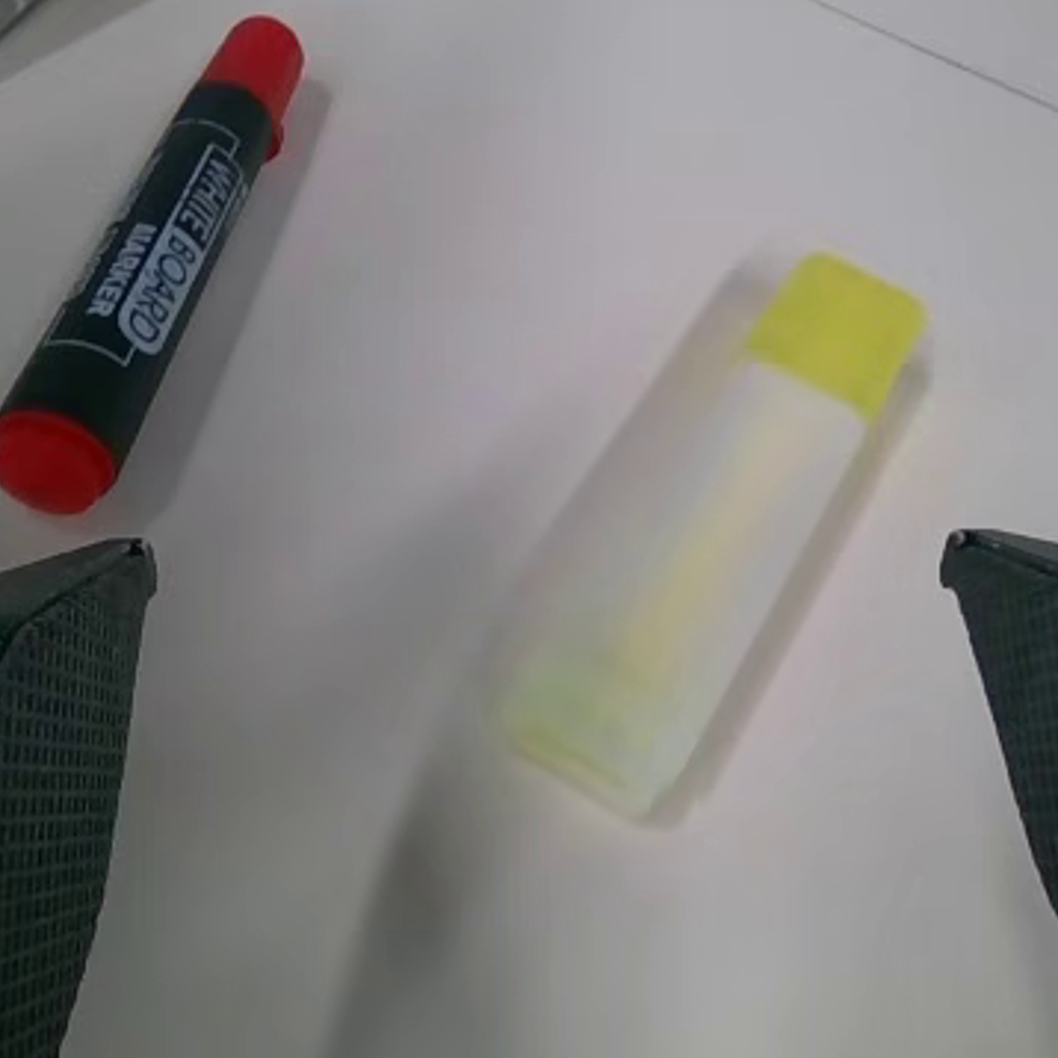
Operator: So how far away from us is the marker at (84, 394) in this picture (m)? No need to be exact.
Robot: 0.16 metres
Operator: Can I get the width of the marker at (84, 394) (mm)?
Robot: 17 millimetres
